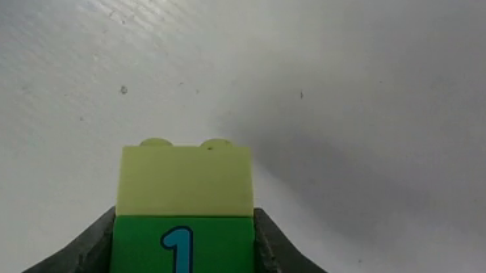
Toward the small green brick seen at 164,256, does the square pale yellow brick seen at 167,180 need to move up or down in the image?

Down

Does the square pale yellow brick seen at 167,180 have to move left or right to be centred horizontally in the picture?

Right

